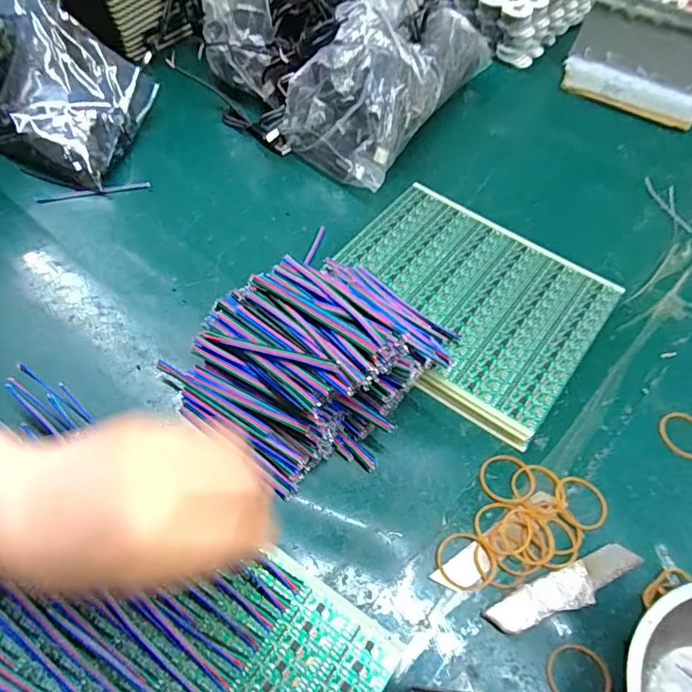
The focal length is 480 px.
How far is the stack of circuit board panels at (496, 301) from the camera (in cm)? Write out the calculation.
Opposite edges: (350, 240), (571, 377)
Physical size ≈ 20.3 cm
Size in the image = sqrt((571 - 350)^2 + (377 - 240)^2) = 260 px
Distance = focal length * physical size / size in the image = 480 * 20.3 / 260 = 37.5 cm
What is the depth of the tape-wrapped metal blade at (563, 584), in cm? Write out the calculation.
Opposite edges: (494, 626), (638, 555)
Physical size ≈ 9.2 cm
Size in the image = sqrt((638 - 494)^2 + (626 - 555)^2) = 161 px
Distance = focal length * physical size / size in the image = 480 * 9.2 / 161 = 27.4 cm
